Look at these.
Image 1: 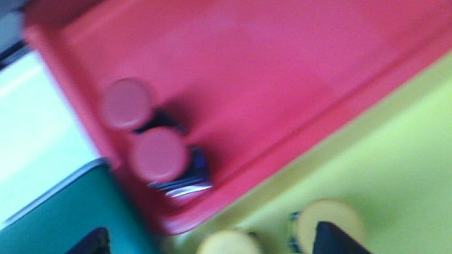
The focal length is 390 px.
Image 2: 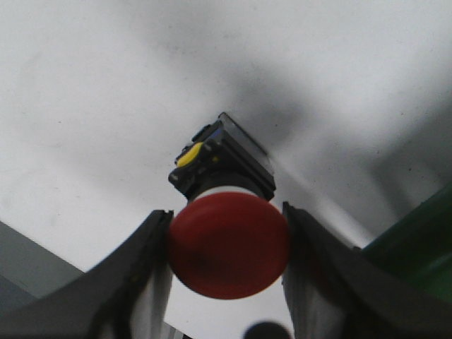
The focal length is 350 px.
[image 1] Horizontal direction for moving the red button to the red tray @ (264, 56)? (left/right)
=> right
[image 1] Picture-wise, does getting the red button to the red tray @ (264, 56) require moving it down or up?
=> up
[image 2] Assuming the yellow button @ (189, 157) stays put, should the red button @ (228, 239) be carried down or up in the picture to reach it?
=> up
